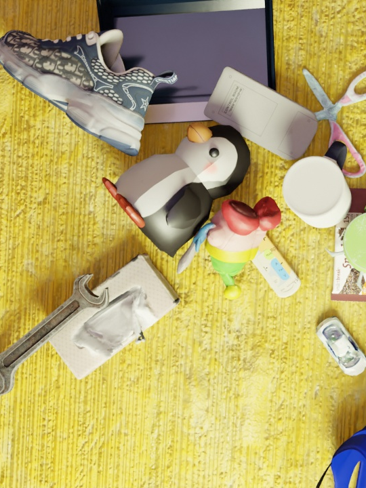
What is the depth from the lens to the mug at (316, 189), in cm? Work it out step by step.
Edges: (333, 142), (333, 226)
Real span parallel to the image plane ≈ 11.0 cm
Span in the image = 226 − 142 = 84 px
Focal length ≈ 620 px
Distance from the camera = focal length × real span / span in the image = 620 × 11.0 / 84 = 81.2 cm
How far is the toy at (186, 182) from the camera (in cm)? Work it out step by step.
Edges: (135, 223), (235, 129)
Real span parallel to the image plane ≈ 18.5 cm
Span in the image = √((235 − 135)² + (223 − 129)²) = 137 px
Distance from the camera = focal length × real span / span in the image = 620 × 18.5 / 137 = 83.7 cm
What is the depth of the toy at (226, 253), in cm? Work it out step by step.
Edges: (276, 203), (224, 294)
Real span parallel to the image plane ≈ 13.9 cm
Span in the image = √((276 − 224)² + (294 − 203)²) = 105 px
Distance from the camera = focal length × real span / span in the image = 620 × 13.9 / 105 = 82.1 cm
